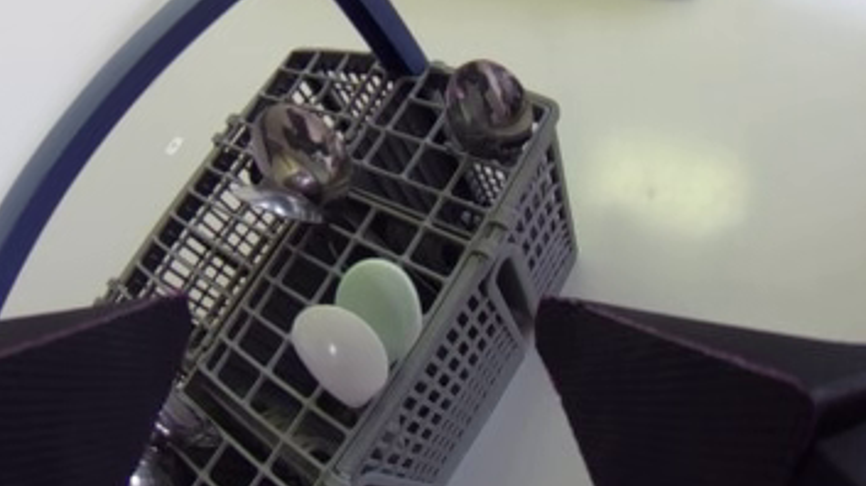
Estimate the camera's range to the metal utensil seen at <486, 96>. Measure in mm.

roughly 195 mm

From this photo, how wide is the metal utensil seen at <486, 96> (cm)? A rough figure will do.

roughly 3 cm

